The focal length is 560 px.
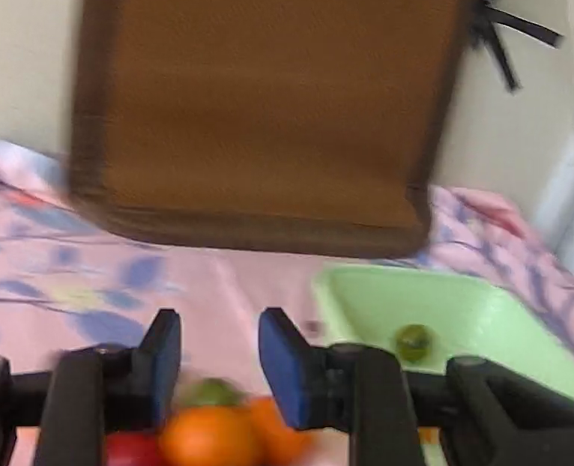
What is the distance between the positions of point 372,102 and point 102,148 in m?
0.253

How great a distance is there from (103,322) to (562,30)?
606 mm

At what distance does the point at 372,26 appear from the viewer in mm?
479

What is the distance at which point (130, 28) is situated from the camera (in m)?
0.411

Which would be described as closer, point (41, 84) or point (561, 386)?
point (561, 386)

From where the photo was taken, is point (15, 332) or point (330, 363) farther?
point (15, 332)

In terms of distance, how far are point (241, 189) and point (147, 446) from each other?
1.027 feet

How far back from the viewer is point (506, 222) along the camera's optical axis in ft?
2.123

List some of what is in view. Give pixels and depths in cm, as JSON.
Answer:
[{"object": "red fruit", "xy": [133, 457], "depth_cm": 21.1}, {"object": "green tray", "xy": [478, 300], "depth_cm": 39.1}, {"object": "green fruit", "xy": [213, 393], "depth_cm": 25.9}, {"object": "oranges", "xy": [212, 438], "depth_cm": 22.3}]

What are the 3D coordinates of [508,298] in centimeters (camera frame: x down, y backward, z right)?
(4.9, -38.4, 16.2)

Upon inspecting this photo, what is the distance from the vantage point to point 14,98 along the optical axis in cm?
41.4

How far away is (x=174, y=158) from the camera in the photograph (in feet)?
1.563

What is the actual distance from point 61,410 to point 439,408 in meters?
0.065

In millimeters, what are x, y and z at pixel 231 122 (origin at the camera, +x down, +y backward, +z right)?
(-96, -479, -47)

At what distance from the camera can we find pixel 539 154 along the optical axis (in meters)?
0.685

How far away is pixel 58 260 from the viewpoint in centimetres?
34.8

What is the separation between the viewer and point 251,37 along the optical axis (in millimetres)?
448

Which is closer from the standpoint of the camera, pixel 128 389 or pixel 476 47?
pixel 128 389
